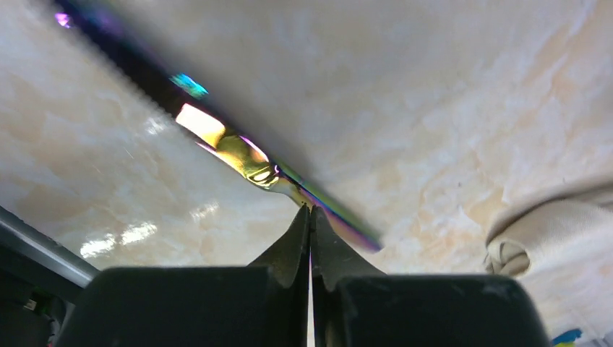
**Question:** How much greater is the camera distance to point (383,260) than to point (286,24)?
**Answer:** approximately 13.1 centimetres

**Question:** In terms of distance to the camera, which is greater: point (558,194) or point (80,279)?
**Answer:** point (558,194)

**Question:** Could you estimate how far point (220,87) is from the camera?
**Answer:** approximately 11.7 centimetres

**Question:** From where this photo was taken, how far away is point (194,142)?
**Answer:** approximately 13.1 centimetres

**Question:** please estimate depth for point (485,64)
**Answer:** approximately 13.7 centimetres

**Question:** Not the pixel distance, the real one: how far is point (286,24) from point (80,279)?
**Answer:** approximately 17.5 centimetres

